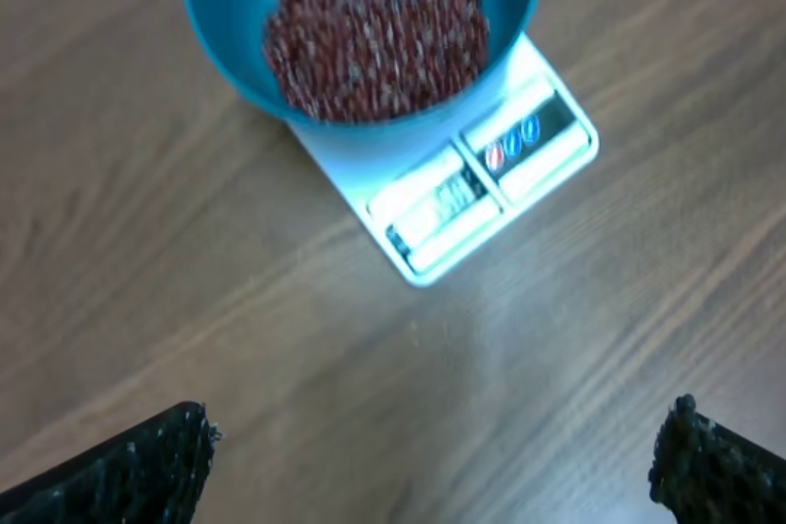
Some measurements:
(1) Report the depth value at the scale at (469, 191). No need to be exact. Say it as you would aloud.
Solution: two hundred ninety-five millimetres
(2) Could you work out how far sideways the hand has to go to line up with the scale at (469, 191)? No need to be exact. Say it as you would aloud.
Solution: right by eighteen millimetres
